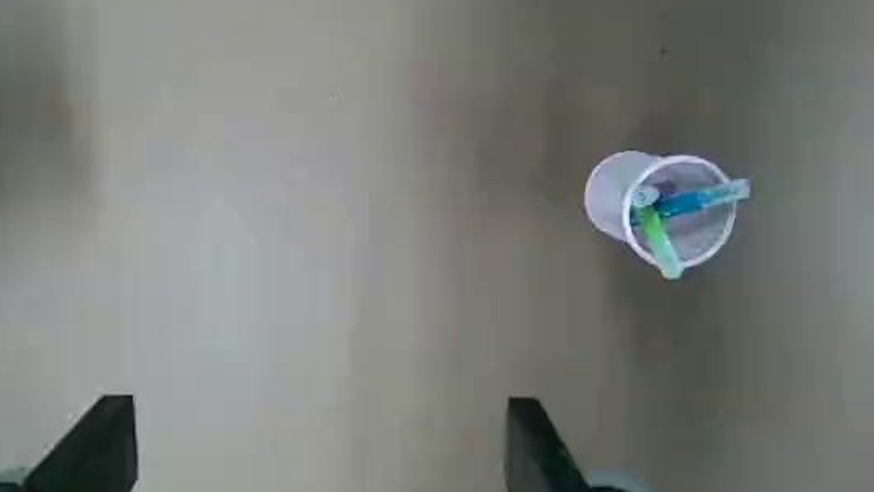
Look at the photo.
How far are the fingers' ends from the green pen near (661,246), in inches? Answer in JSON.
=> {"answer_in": 16.9}
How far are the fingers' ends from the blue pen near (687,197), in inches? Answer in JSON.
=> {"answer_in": 17.5}
